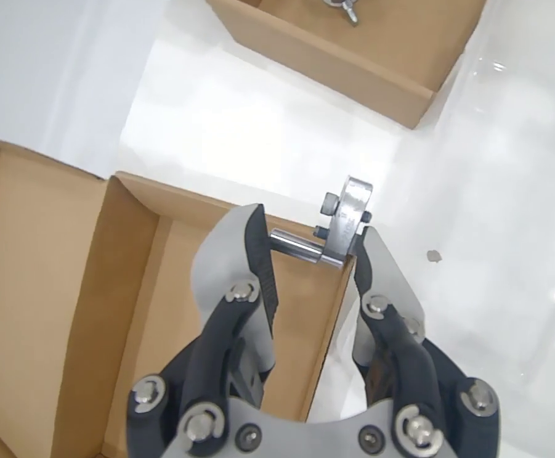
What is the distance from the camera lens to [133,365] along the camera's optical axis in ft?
1.043

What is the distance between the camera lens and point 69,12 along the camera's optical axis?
97.2 centimetres

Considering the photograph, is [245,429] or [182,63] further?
[182,63]

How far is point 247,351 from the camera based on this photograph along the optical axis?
0.289ft

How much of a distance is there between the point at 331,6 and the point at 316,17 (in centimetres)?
1.8

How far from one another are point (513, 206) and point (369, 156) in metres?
0.137

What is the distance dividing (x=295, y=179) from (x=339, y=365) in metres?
0.185

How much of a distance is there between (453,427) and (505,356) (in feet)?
0.840

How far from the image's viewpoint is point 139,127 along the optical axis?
1.072ft

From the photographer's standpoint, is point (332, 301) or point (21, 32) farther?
point (21, 32)

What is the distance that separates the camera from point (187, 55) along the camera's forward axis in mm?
319

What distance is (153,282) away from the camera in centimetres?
31.8

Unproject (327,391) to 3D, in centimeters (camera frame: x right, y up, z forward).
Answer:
(4.8, -15.7, 27.7)

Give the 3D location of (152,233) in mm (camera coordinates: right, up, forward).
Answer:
(-132, -5, 318)

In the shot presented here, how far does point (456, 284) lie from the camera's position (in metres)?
0.255

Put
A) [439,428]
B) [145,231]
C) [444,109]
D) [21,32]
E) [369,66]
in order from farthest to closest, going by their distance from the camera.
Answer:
1. [21,32]
2. [145,231]
3. [444,109]
4. [369,66]
5. [439,428]

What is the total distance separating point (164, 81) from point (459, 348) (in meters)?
0.400

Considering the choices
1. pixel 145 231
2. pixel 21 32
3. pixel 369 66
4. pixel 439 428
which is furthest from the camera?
pixel 21 32

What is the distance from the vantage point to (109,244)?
28.4 cm

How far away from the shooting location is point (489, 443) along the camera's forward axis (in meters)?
0.057

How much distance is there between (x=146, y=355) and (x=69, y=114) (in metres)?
0.959

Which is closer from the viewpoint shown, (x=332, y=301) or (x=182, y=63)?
(x=332, y=301)

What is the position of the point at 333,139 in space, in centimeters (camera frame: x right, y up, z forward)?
(5.4, 8.7, 28.3)
